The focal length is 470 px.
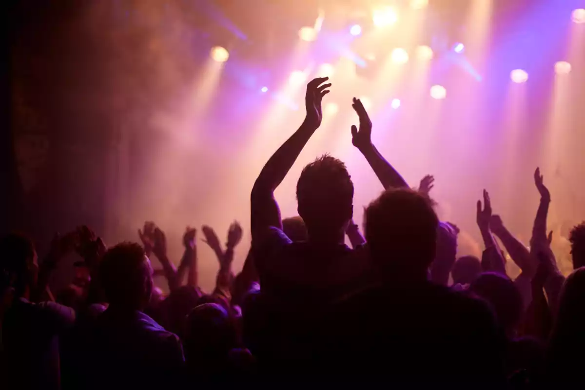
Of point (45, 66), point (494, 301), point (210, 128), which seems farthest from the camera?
point (210, 128)

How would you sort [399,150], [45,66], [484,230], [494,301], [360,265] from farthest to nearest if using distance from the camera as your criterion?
[399,150] → [45,66] → [484,230] → [494,301] → [360,265]

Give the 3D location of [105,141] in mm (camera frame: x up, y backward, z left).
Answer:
(787, -6906, 2732)

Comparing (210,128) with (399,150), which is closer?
(210,128)

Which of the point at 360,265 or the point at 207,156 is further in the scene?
the point at 207,156

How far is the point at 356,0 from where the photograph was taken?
8.46 metres

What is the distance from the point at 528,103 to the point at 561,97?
618mm

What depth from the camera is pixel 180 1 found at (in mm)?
7285

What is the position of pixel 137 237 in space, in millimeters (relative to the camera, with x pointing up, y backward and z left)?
(-688, -7625, 2497)

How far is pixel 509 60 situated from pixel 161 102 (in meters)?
6.76

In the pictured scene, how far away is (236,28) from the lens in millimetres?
8109

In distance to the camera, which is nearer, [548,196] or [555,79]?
[548,196]

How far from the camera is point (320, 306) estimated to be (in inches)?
50.5

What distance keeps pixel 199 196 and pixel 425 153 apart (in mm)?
5881

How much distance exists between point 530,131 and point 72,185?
29.9 feet

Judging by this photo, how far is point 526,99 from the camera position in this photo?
9.93 m

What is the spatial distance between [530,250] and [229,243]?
199 cm

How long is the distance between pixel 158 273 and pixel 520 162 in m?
9.35

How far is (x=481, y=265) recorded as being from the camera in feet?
8.52

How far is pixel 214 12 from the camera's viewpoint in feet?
25.4

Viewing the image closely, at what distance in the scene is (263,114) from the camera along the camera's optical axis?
9.99 meters

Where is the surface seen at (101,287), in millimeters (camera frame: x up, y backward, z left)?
(-436, -2230, 901)

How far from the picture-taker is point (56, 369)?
7.41 feet
